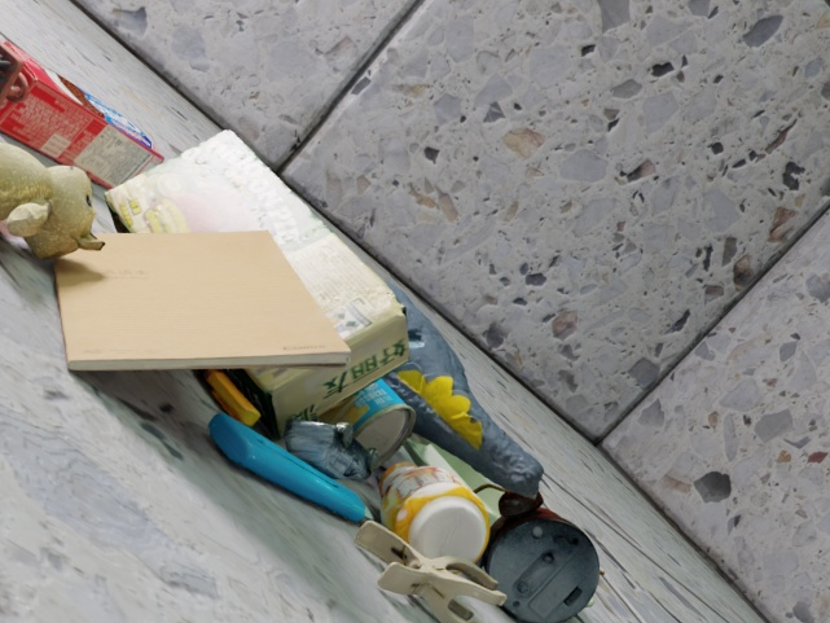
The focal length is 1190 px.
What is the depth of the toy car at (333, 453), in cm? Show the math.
Endpoints: (288, 424), (373, 467)
Real span ≈ 6.2 cm
Span in the image = √((373 − 288)² + (467 − 424)²) = 95 px
Depth = focal length × real span ÷ span in the image = 1190 × 6.2 ÷ 95 = 77.7 cm
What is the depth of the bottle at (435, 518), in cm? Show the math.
Endpoints: (381, 514), (487, 514)
Real span ≈ 7.1 cm
Span in the image = 487 − 381 = 106 px
Depth = focal length × real span ÷ span in the image = 1190 × 7.1 ÷ 106 = 79.7 cm
